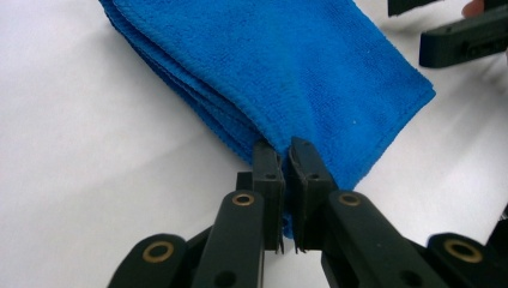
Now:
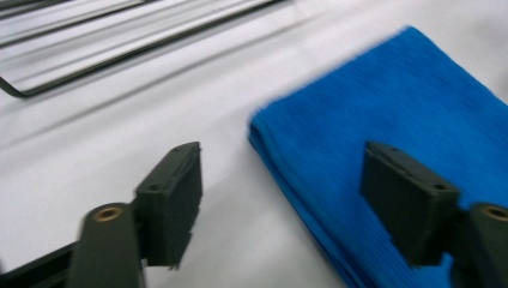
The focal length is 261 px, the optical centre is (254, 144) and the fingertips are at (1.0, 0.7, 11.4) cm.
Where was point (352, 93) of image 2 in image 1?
out of view
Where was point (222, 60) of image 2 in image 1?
out of view
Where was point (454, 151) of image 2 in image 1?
[308, 43]
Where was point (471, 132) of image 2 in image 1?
[327, 31]
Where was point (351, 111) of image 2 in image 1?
out of view
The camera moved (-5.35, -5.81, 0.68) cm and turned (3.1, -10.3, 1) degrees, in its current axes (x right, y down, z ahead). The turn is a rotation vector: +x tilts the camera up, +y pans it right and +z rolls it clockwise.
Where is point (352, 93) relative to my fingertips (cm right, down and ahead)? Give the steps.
Match in image 1: out of view, so can't triangulate
Estimated depth: about 15.7 cm
Right of the camera = (x - centre x) * depth / focal length = (352 - 254) * 15.7 / 261 = 5.9 cm
Down from the camera = (y - centre y) * depth / focal length = (93 - 144) * 15.7 / 261 = -3.1 cm
From the fingertips = (right, down, depth) - fingertips = (5.9, -3.1, 15.7) - (1.0, 0.7, 11.4) = (4.9, -3.8, 4.3) cm
Between the fingers? no
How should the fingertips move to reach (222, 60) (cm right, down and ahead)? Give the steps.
Match in image 1: out of view, so can't triangulate
Estimated depth: about 17.2 cm
Right of the camera = (x - centre x) * depth / focal length = (222 - 254) * 17.2 / 261 = -2.1 cm
Down from the camera = (y - centre y) * depth / focal length = (60 - 144) * 17.2 / 261 = -5.5 cm
From the fingertips = (right, down, depth) - fingertips = (-2.1, -5.5, 17.2) - (1.0, 0.7, 11.4) = (-3.1, -6.2, 5.8) cm
Between the fingers? no
